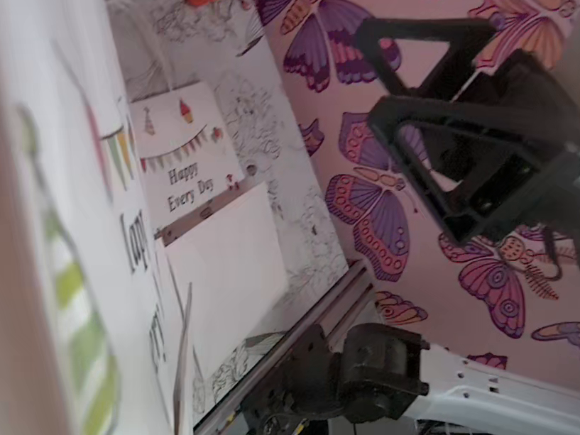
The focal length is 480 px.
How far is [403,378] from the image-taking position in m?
0.483

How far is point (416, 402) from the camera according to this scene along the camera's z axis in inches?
19.35

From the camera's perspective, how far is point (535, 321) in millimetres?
762

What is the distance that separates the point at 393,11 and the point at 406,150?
1.746 feet

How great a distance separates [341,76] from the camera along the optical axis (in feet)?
2.572

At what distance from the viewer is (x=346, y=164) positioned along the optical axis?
812mm

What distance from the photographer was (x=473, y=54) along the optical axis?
0.335 metres

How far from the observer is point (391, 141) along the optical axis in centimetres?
26.1

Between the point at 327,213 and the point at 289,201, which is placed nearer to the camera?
the point at 289,201

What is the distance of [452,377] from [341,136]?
41.0 centimetres

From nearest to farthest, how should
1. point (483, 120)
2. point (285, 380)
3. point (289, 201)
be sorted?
point (483, 120) → point (285, 380) → point (289, 201)

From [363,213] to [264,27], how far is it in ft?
1.053

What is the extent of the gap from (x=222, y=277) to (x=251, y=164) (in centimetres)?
18.1

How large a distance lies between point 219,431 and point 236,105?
38.7 cm

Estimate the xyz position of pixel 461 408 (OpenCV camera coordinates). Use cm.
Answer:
(15.6, 17.2, 49.3)

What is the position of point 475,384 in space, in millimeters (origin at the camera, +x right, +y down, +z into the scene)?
(169, 151, 498)

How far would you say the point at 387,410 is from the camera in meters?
0.487

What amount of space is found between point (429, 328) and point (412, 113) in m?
0.629

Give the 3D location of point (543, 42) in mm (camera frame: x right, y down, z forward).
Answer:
(284, -187, 684)

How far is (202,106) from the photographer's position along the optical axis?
1.900 feet

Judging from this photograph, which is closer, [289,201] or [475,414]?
[475,414]

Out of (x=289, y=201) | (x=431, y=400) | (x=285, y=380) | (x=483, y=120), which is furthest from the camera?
(x=289, y=201)
